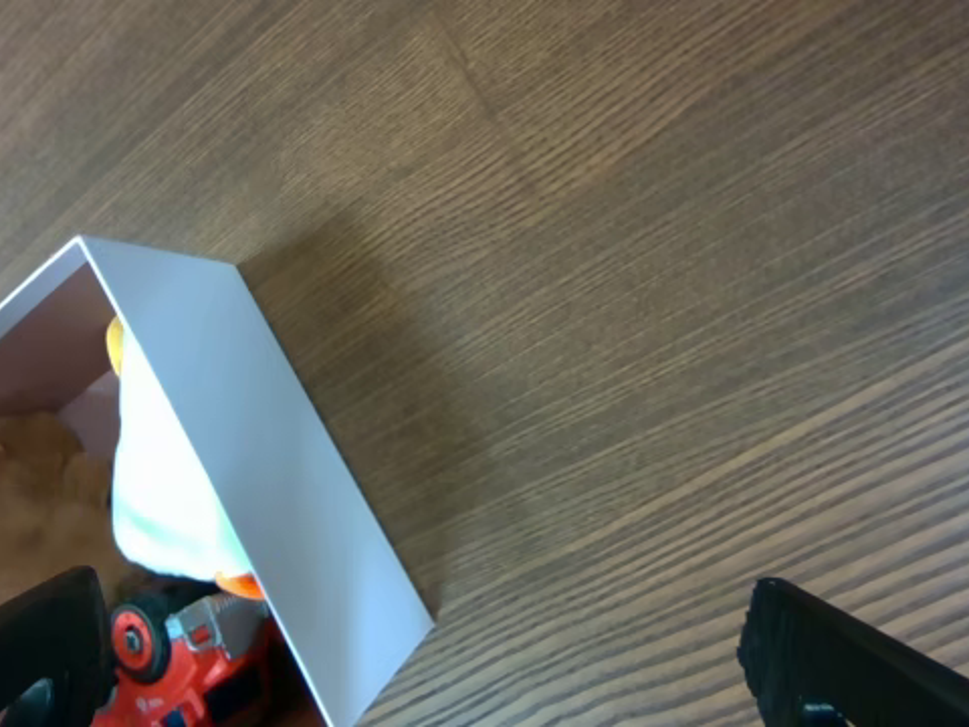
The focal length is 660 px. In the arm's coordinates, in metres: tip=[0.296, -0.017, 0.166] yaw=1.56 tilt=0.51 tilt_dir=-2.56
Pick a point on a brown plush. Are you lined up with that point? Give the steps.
Brown plush: at (1, 507)
Spot straight below the gripper: (571, 442)
Gap right in the image ≈ -0.238 m
Gap up in the image ≈ -0.032 m
Image right, in the arm's axes = (cos(yaw), sin(yaw)) = (cos(1.56), sin(1.56)) = (0.011, 1.000)
Image up, in the arm's axes = (-sin(yaw), cos(yaw)) = (-1.000, 0.011)
Move = gap right × image right + gap up × image up = -0.238 × (0.011, 1.000) + (-0.032) × (-1.000, 0.011) = (0.029, -0.238) m
New position = tip + move = (0.296, -0.017) + (0.029, -0.238) = (0.325, -0.255) m
Distance to move = √(0.029² + (-0.238)²) = 0.240 m
Lined up (within 0.02 m)? 0.240 ≥ 0.02, so no
